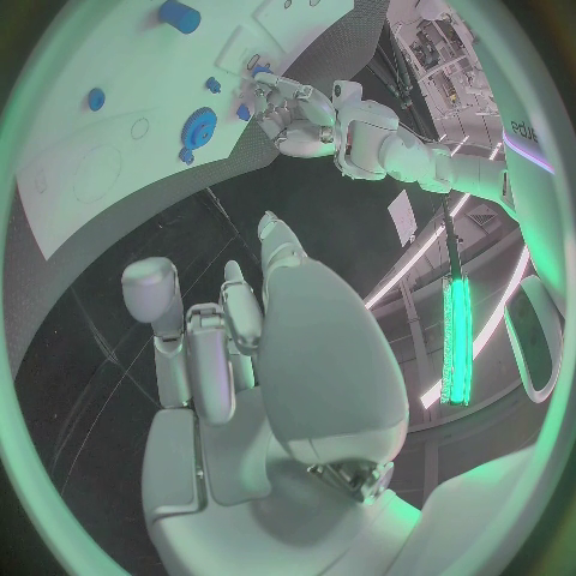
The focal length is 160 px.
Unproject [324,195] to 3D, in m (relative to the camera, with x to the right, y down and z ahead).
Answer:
(0.270, -0.474, 0.947)

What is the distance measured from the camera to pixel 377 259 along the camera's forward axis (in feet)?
3.60

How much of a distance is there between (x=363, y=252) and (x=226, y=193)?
1.01m

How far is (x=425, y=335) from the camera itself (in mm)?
2009

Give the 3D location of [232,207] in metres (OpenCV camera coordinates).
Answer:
(-0.334, -0.432, 0.998)

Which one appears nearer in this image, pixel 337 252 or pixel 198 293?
pixel 198 293

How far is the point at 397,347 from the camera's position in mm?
2401

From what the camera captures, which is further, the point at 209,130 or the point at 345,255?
the point at 345,255

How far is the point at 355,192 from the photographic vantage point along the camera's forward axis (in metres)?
0.92

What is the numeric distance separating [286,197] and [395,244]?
2.814 feet

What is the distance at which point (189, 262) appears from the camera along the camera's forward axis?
77.3cm

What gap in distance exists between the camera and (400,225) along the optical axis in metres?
0.98

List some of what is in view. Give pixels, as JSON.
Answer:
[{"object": "board", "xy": [120, 157]}]

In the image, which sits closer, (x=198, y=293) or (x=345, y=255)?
(x=198, y=293)

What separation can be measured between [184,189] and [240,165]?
235 mm

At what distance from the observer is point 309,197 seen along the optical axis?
3.154 ft

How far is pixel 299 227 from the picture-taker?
1.04 m

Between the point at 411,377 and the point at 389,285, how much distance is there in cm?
143.7
